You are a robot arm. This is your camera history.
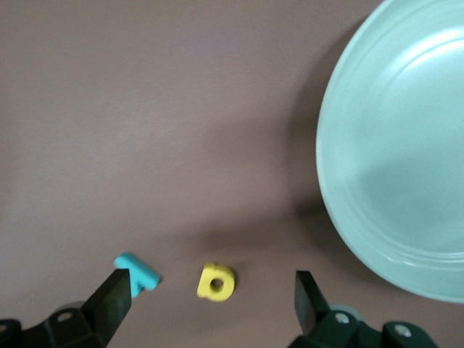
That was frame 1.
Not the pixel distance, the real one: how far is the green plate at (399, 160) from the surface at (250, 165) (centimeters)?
9.6 centimetres
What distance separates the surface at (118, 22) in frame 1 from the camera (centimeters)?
17.9 centimetres
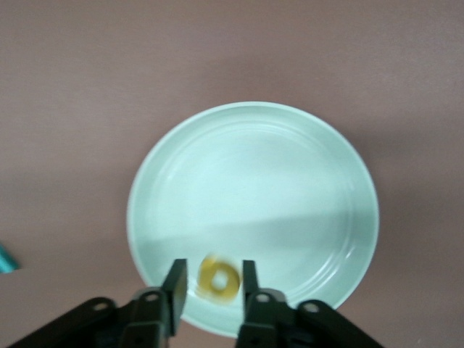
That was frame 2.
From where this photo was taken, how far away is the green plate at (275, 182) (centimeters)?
23.6 centimetres
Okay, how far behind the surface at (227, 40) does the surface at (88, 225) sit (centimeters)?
3.4 centimetres
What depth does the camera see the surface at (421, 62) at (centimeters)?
22.2 centimetres
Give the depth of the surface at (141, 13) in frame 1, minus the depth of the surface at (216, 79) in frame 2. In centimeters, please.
-5.1 centimetres
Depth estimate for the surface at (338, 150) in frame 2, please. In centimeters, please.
21.5 centimetres
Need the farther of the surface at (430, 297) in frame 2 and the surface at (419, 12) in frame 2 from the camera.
the surface at (430, 297) in frame 2
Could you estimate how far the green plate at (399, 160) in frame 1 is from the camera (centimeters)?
17.9 centimetres
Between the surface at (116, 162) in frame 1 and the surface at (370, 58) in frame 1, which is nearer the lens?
the surface at (370, 58) in frame 1
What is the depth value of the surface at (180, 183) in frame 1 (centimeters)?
19.6 centimetres
